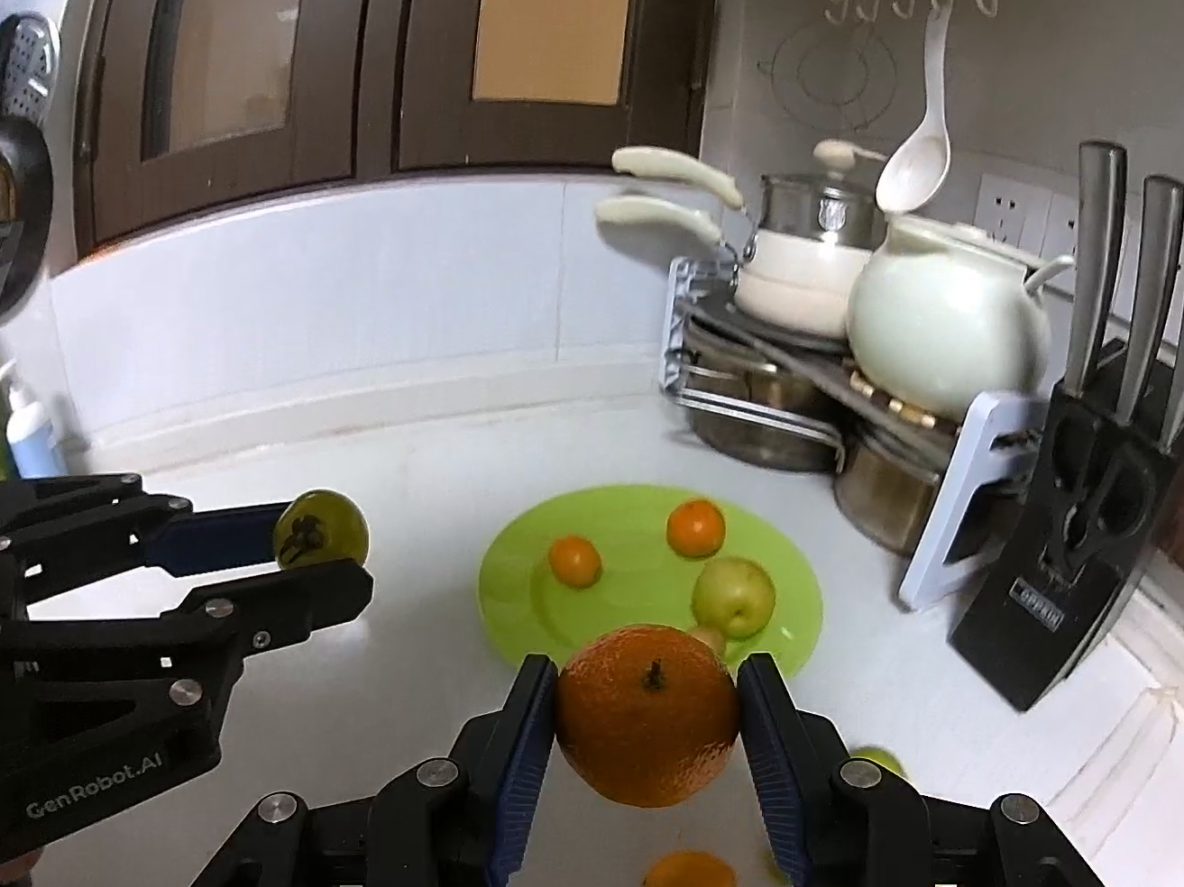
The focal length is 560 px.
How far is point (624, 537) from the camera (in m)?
0.409
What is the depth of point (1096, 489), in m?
0.220
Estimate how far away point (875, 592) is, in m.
0.390
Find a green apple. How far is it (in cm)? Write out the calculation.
Pixel: (731, 599)
Edges: (697, 578), (771, 615)
Span in pixels = sqrt((771 - 697)^2 + (615 - 578)^2) = 83 px
Actual span ≈ 4.8 cm
Distance = focal length * actual span / span in pixels = 560 * 4.8 / 83 = 32.4 cm
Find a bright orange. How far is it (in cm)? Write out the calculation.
Pixel: (576, 563)
Edges: (562, 536), (587, 586)
Span in pixels = sqrt((587 - 562)^2 + (586 - 536)^2) = 56 px
Actual span ≈ 3.6 cm
Distance = focal length * actual span / span in pixels = 560 * 3.6 / 56 = 36.0 cm
